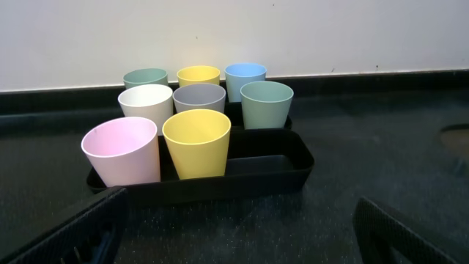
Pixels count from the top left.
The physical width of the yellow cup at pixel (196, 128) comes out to 0.063 m.
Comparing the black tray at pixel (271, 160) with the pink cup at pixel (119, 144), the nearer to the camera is the pink cup.
